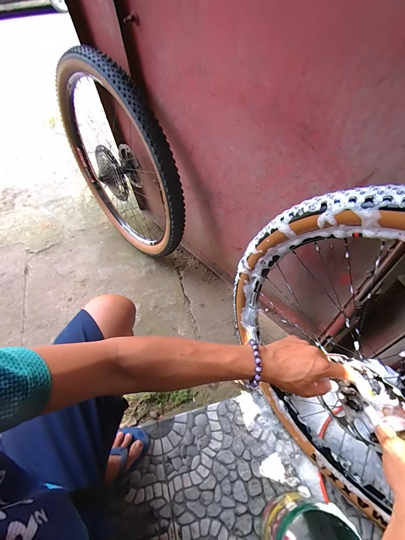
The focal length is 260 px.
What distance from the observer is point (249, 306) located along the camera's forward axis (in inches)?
25.99

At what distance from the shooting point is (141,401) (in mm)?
801

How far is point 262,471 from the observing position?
2.211 ft

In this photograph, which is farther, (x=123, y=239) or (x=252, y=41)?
(x=123, y=239)

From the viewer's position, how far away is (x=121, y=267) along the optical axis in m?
1.118

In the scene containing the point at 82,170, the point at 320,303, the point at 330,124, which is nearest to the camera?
the point at 330,124

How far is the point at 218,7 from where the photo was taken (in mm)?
412

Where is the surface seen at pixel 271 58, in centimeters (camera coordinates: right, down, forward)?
(10.3, -31.7, 39.0)

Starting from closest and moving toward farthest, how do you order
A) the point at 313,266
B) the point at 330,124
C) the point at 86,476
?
1. the point at 330,124
2. the point at 86,476
3. the point at 313,266

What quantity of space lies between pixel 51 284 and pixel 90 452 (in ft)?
2.573

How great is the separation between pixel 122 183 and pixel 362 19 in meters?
0.752

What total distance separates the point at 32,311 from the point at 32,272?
0.657 feet

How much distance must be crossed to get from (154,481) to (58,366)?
57.2 cm

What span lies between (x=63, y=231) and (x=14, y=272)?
0.894ft

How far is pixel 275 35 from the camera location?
366 mm

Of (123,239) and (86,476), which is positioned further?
(123,239)

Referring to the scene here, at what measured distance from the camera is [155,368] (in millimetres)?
366

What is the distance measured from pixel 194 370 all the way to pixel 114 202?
110.9cm

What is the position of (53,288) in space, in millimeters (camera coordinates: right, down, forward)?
(-610, 78, 1073)

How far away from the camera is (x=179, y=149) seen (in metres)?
0.686

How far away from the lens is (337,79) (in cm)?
34.3

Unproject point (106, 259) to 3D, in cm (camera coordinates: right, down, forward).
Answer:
(-42.0, -4.7, 114.8)
